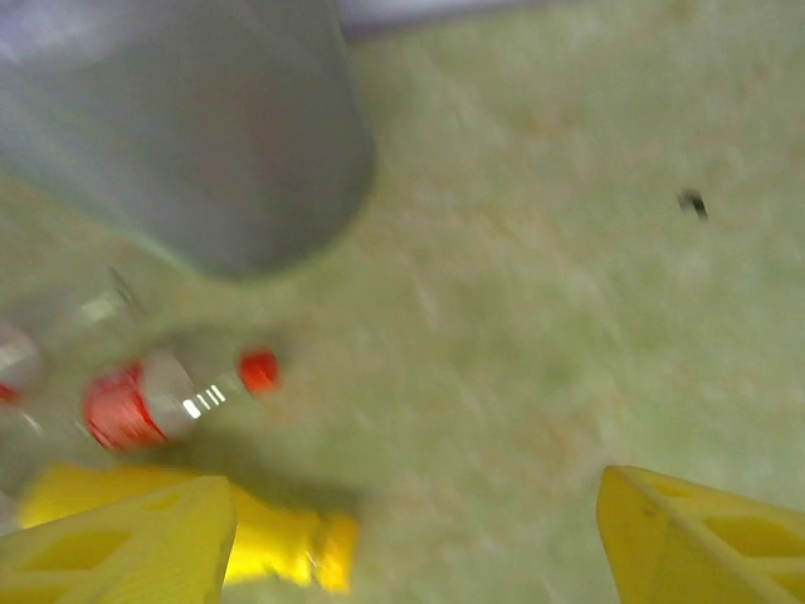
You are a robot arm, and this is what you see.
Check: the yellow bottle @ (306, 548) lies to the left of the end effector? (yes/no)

Yes.

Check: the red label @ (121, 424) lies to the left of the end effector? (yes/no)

Yes.

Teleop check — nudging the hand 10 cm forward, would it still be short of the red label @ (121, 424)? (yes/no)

Yes.

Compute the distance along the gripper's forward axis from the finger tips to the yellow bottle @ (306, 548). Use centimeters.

About 14.0 cm.

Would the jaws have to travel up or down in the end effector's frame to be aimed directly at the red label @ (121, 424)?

Down.

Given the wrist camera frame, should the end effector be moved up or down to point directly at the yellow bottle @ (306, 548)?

Down.

